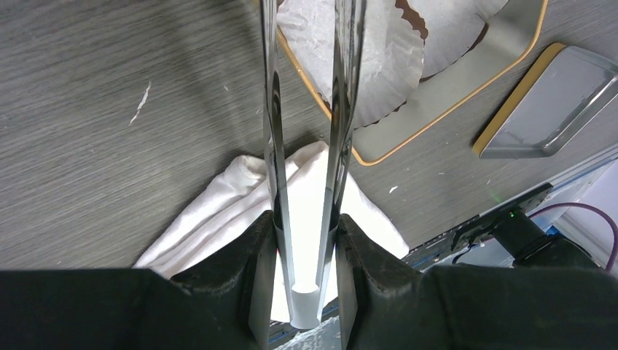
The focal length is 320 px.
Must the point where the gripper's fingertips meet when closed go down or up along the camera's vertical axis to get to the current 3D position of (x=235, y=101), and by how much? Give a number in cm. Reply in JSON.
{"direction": "up", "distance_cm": 5.9}

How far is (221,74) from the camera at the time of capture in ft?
0.52

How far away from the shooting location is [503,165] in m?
0.40

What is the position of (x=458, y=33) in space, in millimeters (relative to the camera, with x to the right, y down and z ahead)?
(88, -85, 184)

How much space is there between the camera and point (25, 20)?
11.3cm

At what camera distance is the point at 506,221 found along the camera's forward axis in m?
0.52

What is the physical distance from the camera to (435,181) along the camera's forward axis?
348mm

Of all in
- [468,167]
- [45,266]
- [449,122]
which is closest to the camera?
[45,266]

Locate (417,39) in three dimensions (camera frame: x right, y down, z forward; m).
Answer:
(0.053, -0.067, 0.152)

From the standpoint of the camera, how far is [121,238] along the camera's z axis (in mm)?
208

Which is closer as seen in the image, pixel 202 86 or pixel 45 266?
pixel 202 86

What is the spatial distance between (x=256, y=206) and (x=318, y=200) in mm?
43

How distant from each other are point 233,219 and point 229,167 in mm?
40

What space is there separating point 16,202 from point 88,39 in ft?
0.32

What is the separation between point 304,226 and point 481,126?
21.8 centimetres

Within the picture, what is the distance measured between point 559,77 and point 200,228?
0.35 meters

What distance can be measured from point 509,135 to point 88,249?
1.319ft

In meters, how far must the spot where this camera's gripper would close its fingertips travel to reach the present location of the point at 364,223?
0.16

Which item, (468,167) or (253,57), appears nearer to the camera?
(253,57)

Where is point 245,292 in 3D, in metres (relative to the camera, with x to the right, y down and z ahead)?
(-0.013, 0.025, 0.067)

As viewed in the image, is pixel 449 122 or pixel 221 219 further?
pixel 449 122

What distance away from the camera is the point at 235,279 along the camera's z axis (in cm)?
6.5

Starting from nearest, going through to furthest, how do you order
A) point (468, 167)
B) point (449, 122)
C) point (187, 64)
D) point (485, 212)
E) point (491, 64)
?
point (187, 64) < point (491, 64) < point (449, 122) < point (468, 167) < point (485, 212)

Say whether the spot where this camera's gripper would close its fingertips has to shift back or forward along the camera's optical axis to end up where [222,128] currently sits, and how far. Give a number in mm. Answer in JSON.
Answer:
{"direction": "forward", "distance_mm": 32}

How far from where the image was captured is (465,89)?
177mm

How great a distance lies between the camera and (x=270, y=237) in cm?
11.1

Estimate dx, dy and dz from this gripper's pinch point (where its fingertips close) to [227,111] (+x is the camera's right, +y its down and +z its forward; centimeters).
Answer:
(-4.3, -5.4, 2.6)
